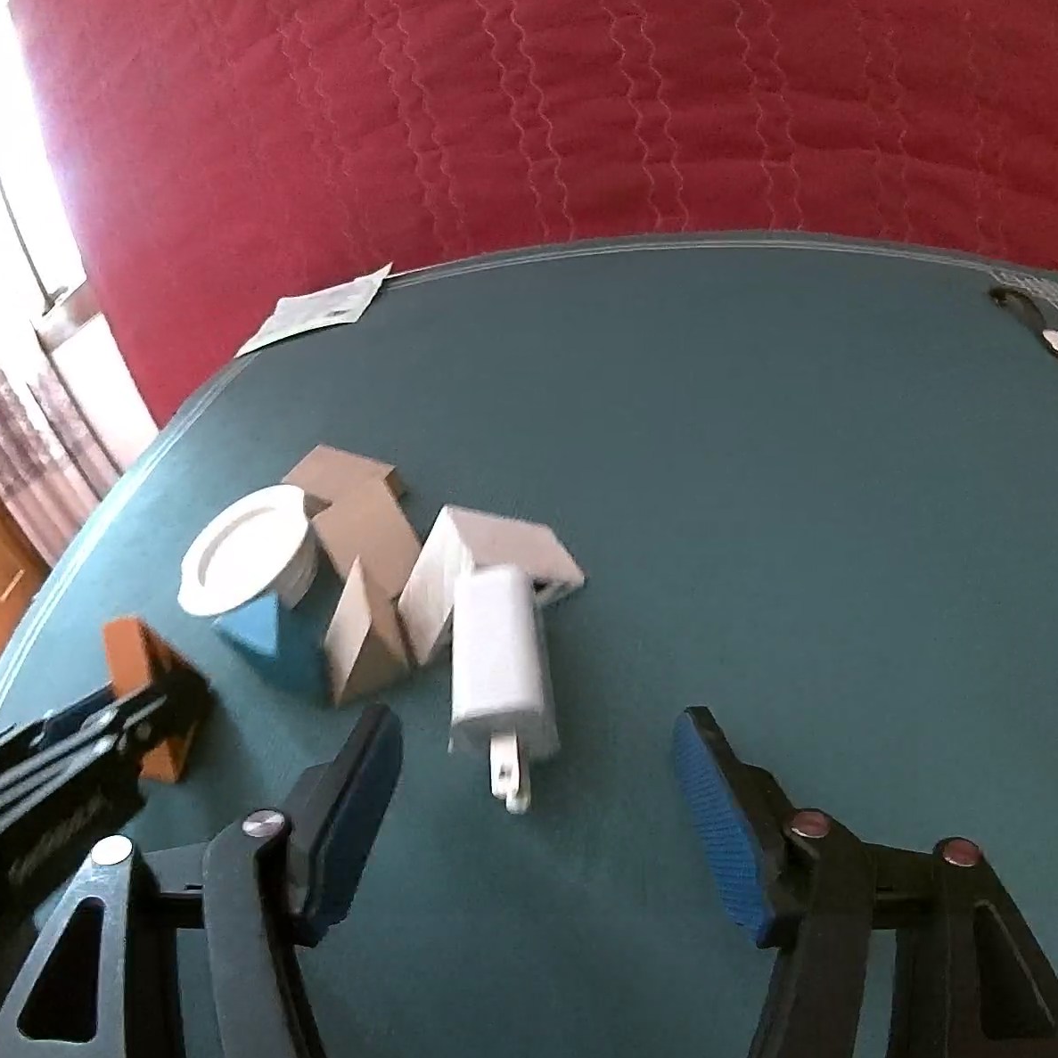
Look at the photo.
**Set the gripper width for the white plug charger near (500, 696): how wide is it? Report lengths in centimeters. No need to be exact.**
I'd put it at 2 cm.

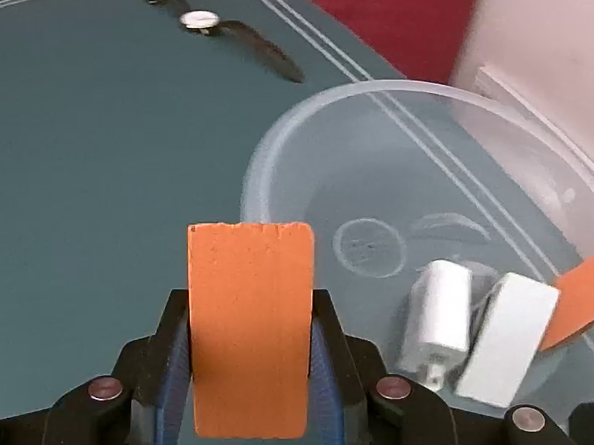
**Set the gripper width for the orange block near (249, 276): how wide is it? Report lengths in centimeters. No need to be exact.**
I'd put it at 3 cm.

